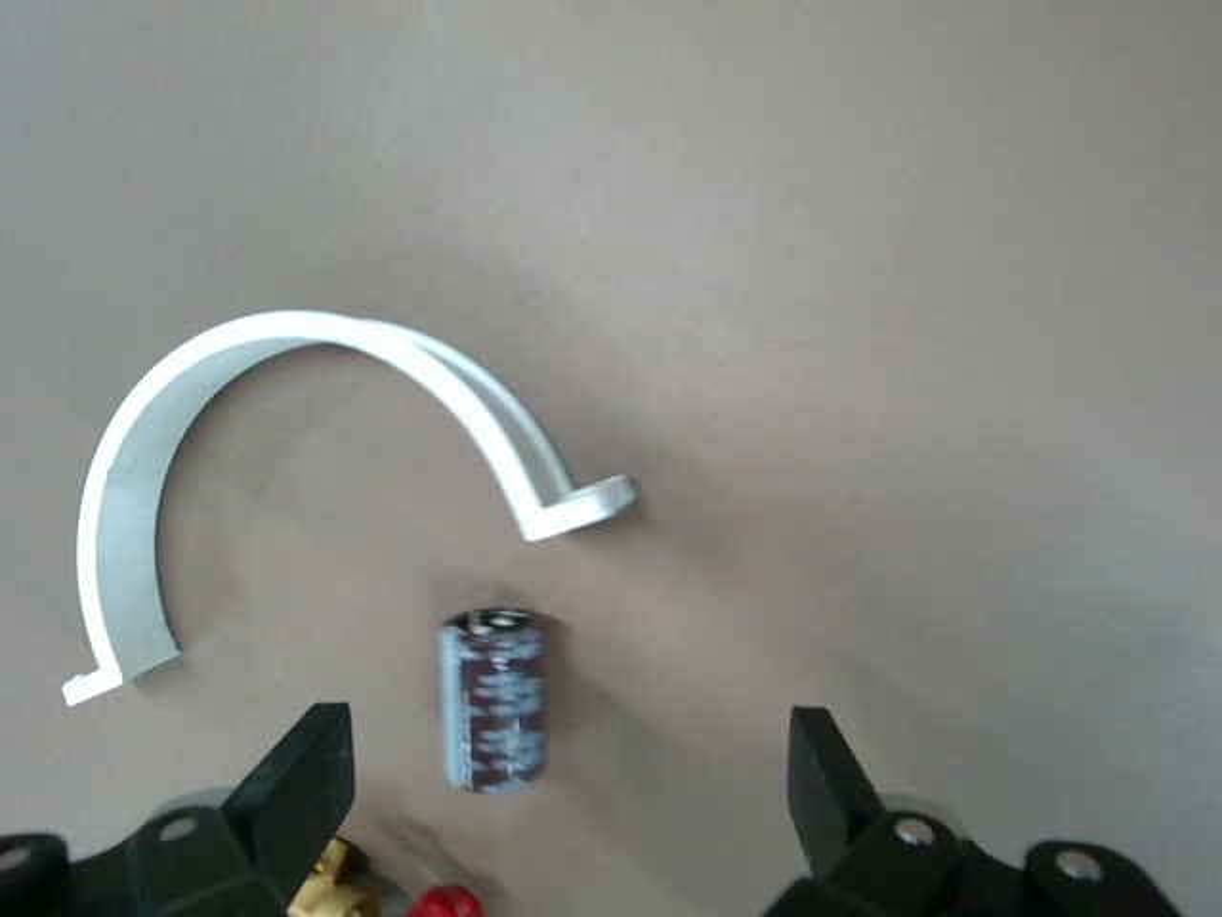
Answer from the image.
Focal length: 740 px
> What is the maximum extent of the electrolytic capacitor at [497, 700]? No need to be exact.
around 0.05 m
> How wide do my fingers need to spread to hold the electrolytic capacitor at [497, 700]? No need to be exact.
around 0.03 m
> Camera distance of the electrolytic capacitor at [497, 700]? No need to be exact.
around 0.21 m
